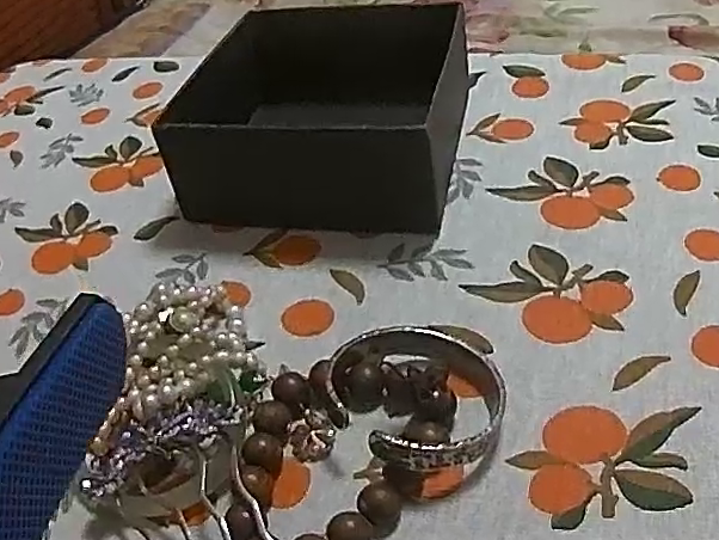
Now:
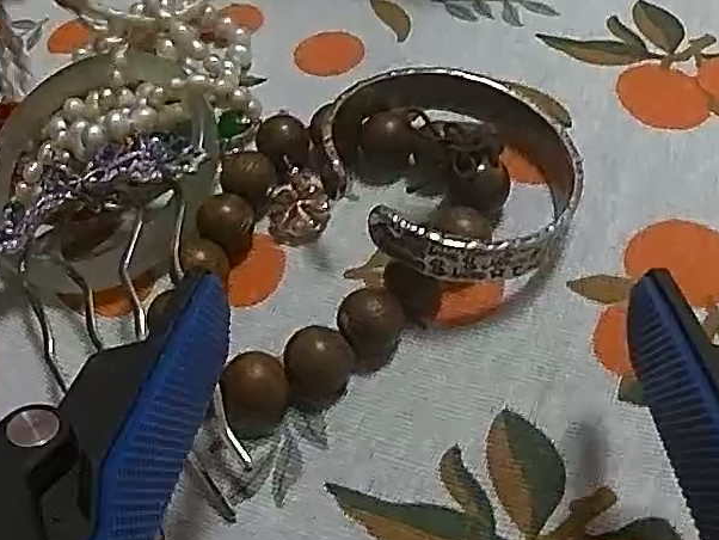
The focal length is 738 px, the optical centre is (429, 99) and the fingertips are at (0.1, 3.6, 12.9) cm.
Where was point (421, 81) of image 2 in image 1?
[384, 339]
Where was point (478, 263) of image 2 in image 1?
[445, 457]
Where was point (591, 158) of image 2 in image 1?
[510, 374]
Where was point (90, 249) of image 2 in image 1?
[161, 480]
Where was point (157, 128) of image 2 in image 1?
[196, 392]
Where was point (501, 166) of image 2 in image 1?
[448, 389]
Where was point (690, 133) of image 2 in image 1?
[579, 343]
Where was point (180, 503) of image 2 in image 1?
out of view
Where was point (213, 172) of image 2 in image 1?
[247, 419]
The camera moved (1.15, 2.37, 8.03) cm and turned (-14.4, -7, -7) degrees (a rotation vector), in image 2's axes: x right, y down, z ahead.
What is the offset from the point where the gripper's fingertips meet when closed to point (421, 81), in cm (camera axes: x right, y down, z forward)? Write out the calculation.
Same point in image 1: (384, 339)
Lens distortion: too large to triangulate
Depth ≈ 19.9 cm
Right of the camera = (x - centre x) · depth / focal length = (421 - 429) · 19.9 / 738 = -0.2 cm
Down from the camera = (y - centre y) · depth / focal length = (81 - 99) · 19.9 / 738 = -0.5 cm
Offset = (right, down, depth) - fingertips = (-0.2, -0.5, 19.9) - (0.1, 3.6, 12.9) = (-0.3, -4.1, 7.0) cm
Would the fingertips close on that exact spot? no
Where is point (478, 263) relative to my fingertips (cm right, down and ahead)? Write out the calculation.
Same point in image 1: (445, 457)
Lens distortion: too large to triangulate
Depth ≈ 14.9 cm
Right of the camera = (x - centre x) · depth / focal length = (478 - 429) · 14.9 / 738 = 1.0 cm
Down from the camera = (y - centre y) · depth / focal length = (263 - 99) · 14.9 / 738 = 3.3 cm
Offset = (right, down, depth) - fingertips = (1.0, 3.3, 14.9) - (0.1, 3.6, 12.9) = (0.9, -0.3, 2.0) cm
Would the fingertips close on that exact spot? no
